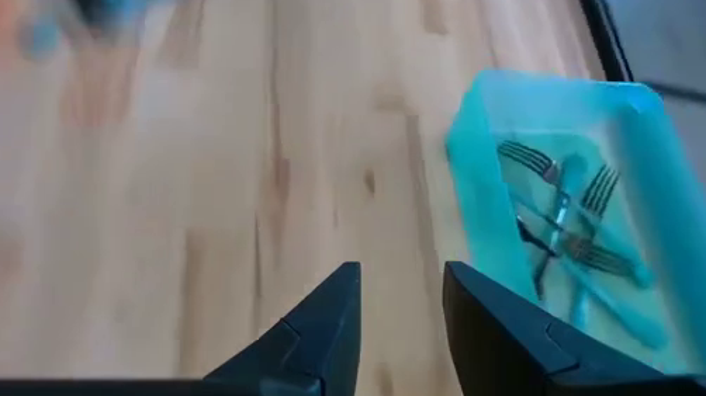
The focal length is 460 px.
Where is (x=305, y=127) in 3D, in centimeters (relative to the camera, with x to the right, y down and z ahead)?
(-3.6, -5.4, 35.2)

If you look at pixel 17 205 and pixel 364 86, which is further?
pixel 364 86

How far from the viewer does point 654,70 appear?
6.446 ft

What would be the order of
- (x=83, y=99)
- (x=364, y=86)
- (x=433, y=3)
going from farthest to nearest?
(x=433, y=3)
(x=364, y=86)
(x=83, y=99)

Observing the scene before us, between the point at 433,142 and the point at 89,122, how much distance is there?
9.93 inches

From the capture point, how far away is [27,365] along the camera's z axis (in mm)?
244

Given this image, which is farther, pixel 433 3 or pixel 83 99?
pixel 433 3

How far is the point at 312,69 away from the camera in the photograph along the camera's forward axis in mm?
378

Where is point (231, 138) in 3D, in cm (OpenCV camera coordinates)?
(-8.7, -4.3, 33.2)

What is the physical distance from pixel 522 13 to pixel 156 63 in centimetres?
36.9

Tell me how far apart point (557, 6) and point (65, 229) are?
51.9 cm

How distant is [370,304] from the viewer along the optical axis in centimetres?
30.8

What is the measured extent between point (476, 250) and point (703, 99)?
224.0 centimetres

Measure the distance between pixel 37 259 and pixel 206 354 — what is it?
0.365ft

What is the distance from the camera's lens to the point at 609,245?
37.9 cm

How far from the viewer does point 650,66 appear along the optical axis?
196.6 cm

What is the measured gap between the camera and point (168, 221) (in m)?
0.296

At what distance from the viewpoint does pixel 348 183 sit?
13.46 inches

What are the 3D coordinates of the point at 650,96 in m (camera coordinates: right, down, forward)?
(0.256, -0.088, 0.386)

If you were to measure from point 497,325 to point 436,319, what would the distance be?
0.251 m

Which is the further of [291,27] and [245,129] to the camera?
[291,27]

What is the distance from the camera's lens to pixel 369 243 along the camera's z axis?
0.326 metres

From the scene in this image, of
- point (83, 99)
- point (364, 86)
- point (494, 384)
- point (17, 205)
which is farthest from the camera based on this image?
point (364, 86)
